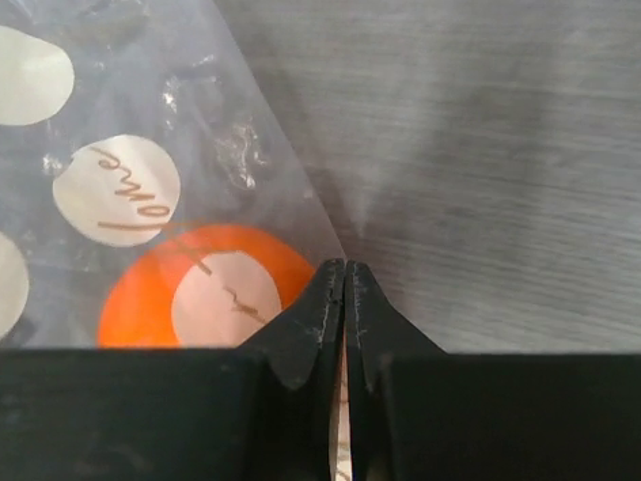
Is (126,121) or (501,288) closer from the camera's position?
(501,288)

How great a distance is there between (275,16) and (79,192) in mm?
88

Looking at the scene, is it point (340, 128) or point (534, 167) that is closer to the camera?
point (534, 167)

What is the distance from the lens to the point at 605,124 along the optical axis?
0.128 meters

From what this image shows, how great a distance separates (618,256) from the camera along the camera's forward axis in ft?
0.450

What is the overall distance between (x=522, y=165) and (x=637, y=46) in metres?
0.039

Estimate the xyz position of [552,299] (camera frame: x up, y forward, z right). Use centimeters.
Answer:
(-1.7, 15.0, 6.7)

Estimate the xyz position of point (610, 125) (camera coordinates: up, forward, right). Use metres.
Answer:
(0.029, 0.127, 0.073)

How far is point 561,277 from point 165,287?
0.113 meters

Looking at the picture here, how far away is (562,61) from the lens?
0.127m

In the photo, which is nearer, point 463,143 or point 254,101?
point 463,143

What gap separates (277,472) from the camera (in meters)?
0.052

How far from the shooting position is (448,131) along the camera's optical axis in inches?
5.78

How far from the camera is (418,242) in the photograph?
0.535ft

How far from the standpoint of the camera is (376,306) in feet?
0.349

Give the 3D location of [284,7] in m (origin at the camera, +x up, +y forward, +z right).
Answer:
(0.070, 0.157, -0.011)

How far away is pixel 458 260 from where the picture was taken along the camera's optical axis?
6.26 inches

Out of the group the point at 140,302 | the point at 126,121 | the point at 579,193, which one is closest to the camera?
the point at 579,193

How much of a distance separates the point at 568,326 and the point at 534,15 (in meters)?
0.086

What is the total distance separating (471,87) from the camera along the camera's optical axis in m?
0.140

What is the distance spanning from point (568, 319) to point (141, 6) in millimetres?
164

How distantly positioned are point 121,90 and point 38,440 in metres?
0.164

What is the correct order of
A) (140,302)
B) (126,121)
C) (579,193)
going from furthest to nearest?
(126,121)
(140,302)
(579,193)
